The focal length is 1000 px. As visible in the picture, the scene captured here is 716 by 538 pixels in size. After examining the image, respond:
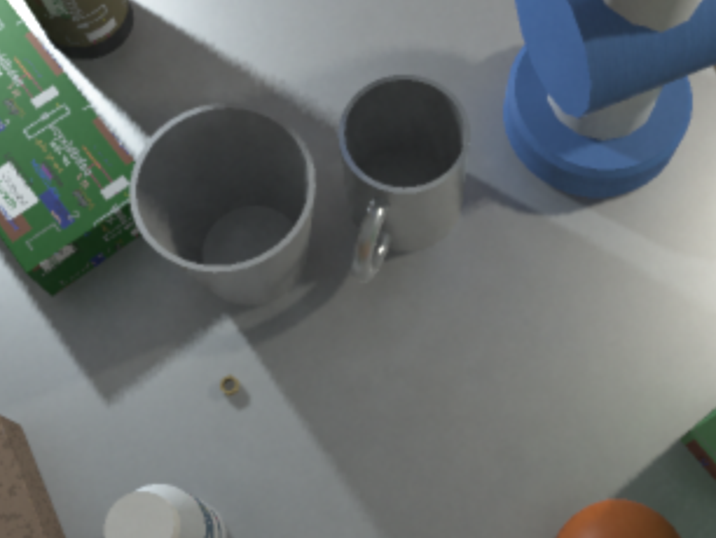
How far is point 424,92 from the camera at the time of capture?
1.729ft

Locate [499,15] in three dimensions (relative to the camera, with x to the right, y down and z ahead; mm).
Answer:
(91, -163, 628)

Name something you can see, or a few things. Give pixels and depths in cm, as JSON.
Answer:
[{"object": "mug", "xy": [403, 153], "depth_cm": 59.5}, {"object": "bottle", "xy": [164, 536], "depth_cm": 44.2}]

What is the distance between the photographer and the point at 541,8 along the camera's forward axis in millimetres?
481

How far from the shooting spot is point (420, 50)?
62.2 cm

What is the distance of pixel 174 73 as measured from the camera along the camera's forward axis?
62.5 cm

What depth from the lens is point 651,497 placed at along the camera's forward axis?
0.526m

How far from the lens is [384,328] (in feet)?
1.852

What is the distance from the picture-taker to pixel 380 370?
55.7 cm

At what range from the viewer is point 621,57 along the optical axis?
1.492 ft
